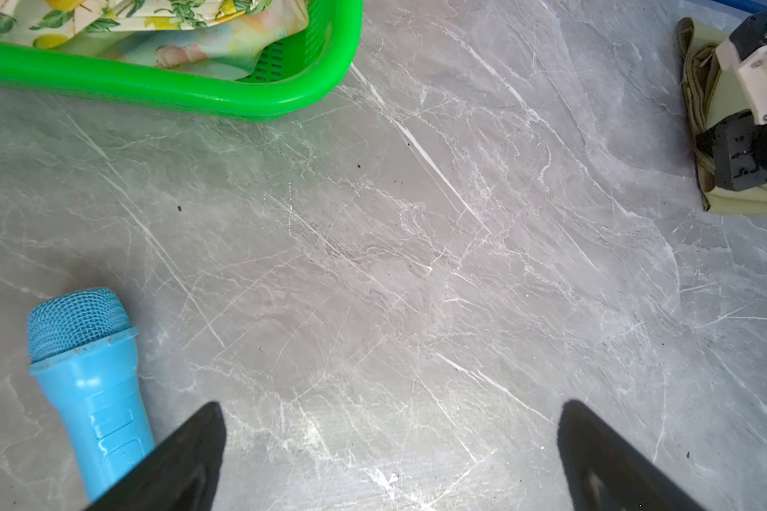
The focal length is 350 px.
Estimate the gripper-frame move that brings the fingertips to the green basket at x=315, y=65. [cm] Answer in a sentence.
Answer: The green basket is 4.7 cm to the left, 7.3 cm up and 16.0 cm forward.
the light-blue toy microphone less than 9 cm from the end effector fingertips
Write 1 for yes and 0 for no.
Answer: 0
